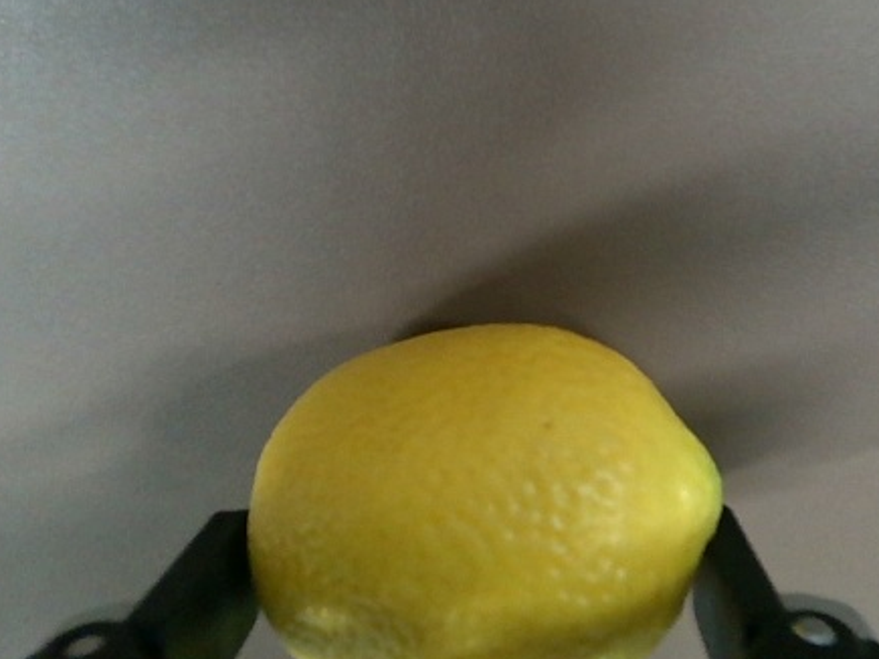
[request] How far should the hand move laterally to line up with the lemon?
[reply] Right 0.5 cm
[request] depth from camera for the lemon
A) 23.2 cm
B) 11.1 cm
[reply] B) 11.1 cm
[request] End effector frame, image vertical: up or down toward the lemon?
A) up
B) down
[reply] A) up
